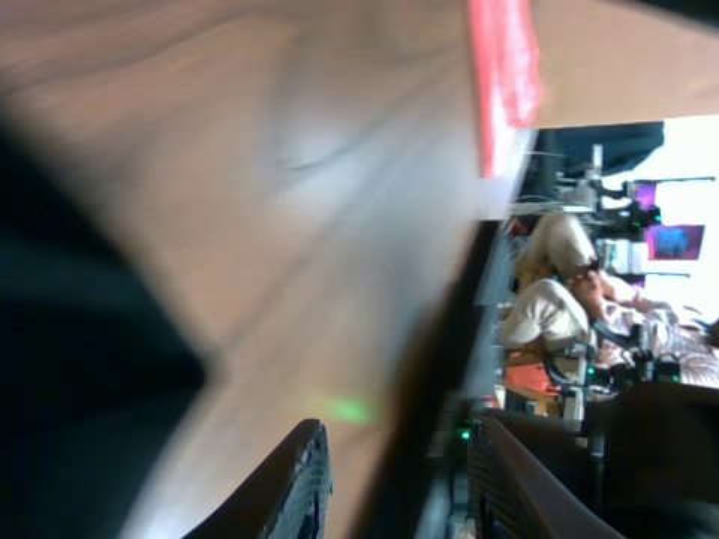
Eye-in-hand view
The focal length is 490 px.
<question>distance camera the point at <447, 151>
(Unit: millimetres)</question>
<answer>roughly 326 mm</answer>
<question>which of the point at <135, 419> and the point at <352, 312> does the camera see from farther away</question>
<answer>the point at <352, 312></answer>
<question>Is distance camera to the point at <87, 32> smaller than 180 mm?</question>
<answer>yep</answer>
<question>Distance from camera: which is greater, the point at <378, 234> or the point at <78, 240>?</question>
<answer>the point at <378, 234></answer>
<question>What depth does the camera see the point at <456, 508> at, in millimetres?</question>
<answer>roughly 272 mm</answer>
